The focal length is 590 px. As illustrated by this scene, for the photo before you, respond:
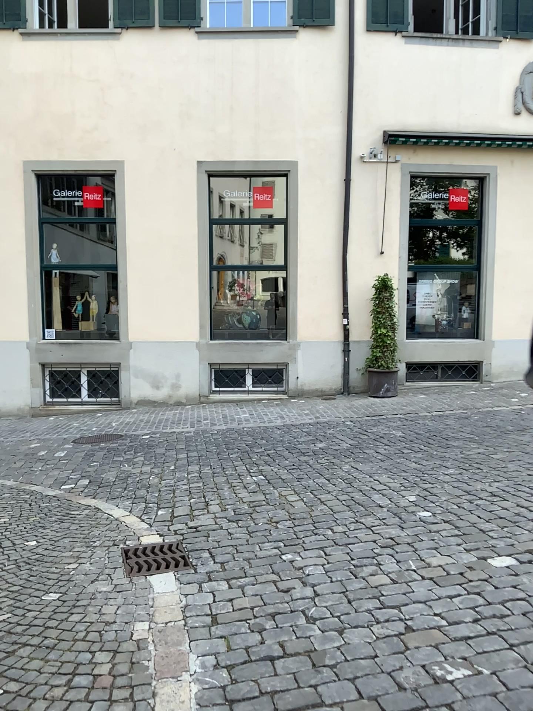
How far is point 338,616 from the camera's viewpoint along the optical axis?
111 inches

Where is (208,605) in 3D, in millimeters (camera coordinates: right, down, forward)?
(-303, 1283, 3008)

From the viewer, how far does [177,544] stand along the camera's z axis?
388cm

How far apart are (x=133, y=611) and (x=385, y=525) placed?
5.92ft

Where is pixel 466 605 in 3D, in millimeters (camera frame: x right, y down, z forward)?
(947, 1201, 2816)

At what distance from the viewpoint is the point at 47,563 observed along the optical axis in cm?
362

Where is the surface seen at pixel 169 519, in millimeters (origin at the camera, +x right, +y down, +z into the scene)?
(-735, 1241, 4418)

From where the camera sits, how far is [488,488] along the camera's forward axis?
15.1 ft

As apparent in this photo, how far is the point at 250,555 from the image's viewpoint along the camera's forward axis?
12.0ft

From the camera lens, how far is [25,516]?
14.9 feet

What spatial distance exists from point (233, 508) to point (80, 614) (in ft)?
5.85

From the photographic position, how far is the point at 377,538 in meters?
3.77

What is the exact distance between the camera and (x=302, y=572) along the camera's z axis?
335 centimetres

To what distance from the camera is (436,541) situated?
12.0 ft
